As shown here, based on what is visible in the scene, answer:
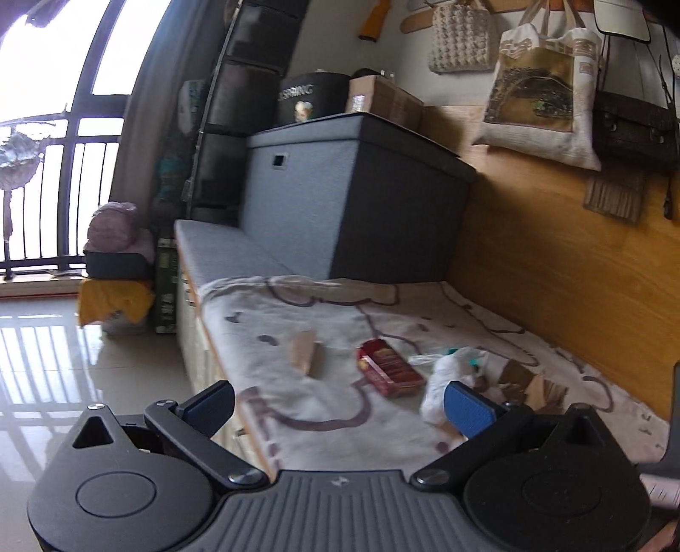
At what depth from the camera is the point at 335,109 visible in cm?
83.0

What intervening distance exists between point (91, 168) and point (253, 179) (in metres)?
1.186

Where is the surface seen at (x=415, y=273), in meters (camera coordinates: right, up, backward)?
(0.186, 0.087, -0.744)

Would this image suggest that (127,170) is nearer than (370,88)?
No

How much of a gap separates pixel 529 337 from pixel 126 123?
1.947 m

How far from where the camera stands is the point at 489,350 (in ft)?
1.767

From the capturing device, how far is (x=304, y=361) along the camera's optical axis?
0.359 meters

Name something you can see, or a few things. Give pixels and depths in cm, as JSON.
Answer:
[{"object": "red packet", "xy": [389, 367], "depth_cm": 36.5}, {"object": "wood wall panel", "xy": [553, 272], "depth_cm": 57.7}]

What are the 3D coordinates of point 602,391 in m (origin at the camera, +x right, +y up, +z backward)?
(0.507, -0.158, -0.436)

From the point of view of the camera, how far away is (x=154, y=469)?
0.056 metres

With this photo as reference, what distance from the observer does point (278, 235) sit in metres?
0.824

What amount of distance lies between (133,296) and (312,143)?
0.970 m

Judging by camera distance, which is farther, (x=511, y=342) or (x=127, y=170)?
(x=127, y=170)

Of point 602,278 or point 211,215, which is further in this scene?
point 211,215

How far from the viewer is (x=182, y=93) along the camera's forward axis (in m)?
1.197

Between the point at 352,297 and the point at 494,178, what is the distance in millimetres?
476

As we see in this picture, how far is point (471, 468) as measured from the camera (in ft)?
0.202

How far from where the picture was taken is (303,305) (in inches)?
21.01
